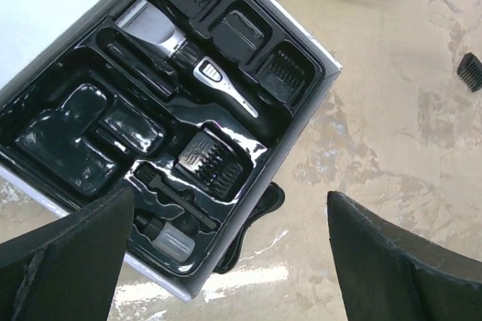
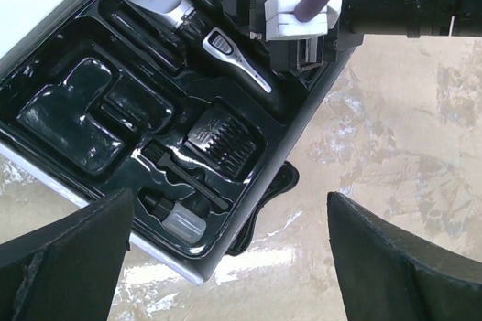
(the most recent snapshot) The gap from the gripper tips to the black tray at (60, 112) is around 0.206 meters.
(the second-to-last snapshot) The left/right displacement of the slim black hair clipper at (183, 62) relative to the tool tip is 0.049 meters left.
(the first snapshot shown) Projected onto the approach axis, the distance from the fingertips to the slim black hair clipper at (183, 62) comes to 0.185 meters.
